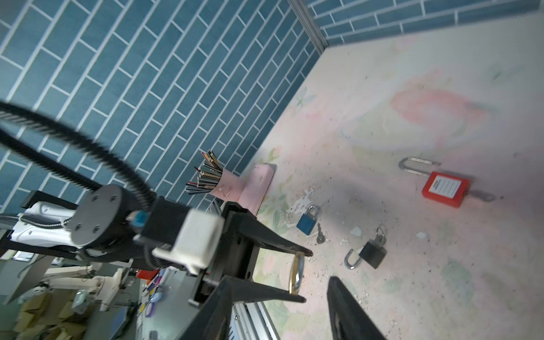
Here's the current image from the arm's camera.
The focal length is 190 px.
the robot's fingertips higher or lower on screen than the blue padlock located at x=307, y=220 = lower
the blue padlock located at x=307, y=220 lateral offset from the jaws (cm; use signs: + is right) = +7.5
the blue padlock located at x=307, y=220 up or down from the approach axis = down
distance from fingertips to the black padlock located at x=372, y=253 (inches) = 11.4
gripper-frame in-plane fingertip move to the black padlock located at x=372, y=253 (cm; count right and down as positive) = +16.4, +16.4
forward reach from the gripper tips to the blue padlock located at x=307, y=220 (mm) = 288
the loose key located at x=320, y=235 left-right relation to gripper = right
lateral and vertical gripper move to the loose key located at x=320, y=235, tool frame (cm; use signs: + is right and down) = +9.8, +20.0
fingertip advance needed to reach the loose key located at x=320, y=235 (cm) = 25.2
